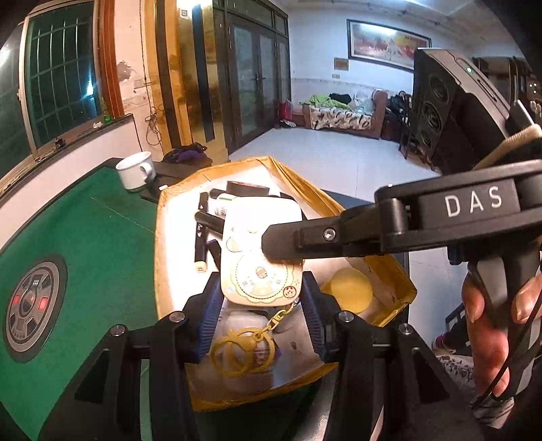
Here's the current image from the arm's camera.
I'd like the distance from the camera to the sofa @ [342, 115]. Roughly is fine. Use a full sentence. The camera's distance to the sofa @ [342, 115] comes out to 3.2 meters.
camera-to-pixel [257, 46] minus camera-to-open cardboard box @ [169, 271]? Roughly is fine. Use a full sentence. Subtracting the depth of the open cardboard box @ [169, 271] from that of pixel [257, 46] gives 2.2 meters.
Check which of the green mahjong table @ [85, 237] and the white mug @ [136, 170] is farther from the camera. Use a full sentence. Depth comparison of the green mahjong table @ [85, 237] and the white mug @ [136, 170]: the farther is the white mug.
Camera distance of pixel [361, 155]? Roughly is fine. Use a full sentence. In this image, the depth of pixel [361, 155] is roughly 2.5 meters.
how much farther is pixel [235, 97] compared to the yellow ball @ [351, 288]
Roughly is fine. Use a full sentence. The extra depth of pixel [235, 97] over the yellow ball @ [351, 288] is 2.3 meters.
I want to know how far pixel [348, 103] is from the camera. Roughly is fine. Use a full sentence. Pixel [348, 103] sits 3.5 meters from the camera.
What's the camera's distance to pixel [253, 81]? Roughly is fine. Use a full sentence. The camera depth at pixel [253, 81] is 2.7 meters.
